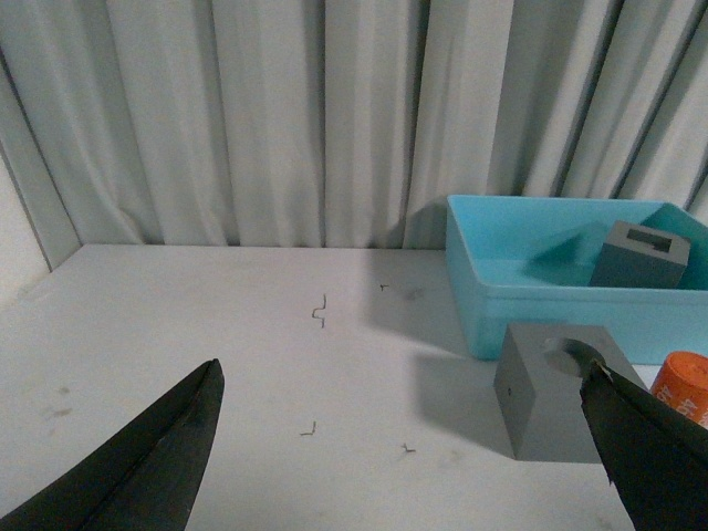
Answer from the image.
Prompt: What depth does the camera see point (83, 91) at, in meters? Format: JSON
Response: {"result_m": 0.556}

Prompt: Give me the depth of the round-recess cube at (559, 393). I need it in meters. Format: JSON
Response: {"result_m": 0.332}

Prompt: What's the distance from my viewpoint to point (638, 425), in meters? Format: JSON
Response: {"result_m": 0.082}

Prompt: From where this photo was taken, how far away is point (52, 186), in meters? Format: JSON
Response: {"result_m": 0.625}

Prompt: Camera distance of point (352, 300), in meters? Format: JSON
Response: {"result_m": 0.575}

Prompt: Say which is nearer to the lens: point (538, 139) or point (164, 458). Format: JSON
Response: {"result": "point (164, 458)"}

